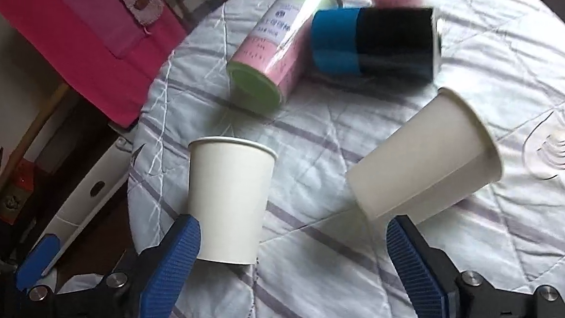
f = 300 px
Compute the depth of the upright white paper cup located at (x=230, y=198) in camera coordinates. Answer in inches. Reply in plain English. The upright white paper cup located at (x=230, y=198) sits about 8.1 inches away.
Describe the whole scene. Two pale paper cups sit on a surface covered with a quilted, striped white cloth, one upright and one lying on its side. Behind them are a pink and green container and a black and blue cylinder. Gripper fingers reach in from the bottom edge, and a red cloth hangs at the upper left.
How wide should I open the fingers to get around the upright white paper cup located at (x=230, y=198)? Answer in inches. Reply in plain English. My estimate is 2.4 inches.
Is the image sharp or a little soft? The image is a little soft, with fine details not very crisp.
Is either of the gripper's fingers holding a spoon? No, there is no spoon.
